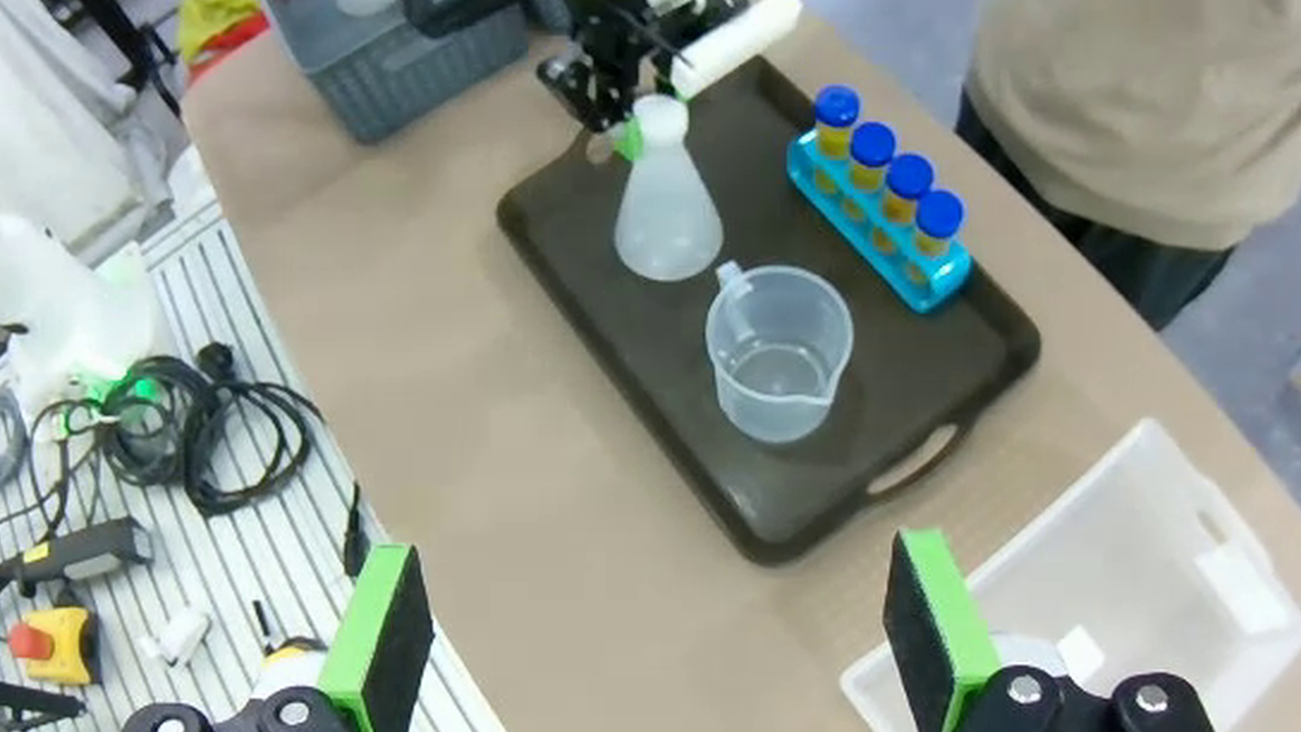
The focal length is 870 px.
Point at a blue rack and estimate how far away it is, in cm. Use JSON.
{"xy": [943, 271], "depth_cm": 62.5}
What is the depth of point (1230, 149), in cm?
59.6
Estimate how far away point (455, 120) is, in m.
0.82
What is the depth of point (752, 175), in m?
0.75
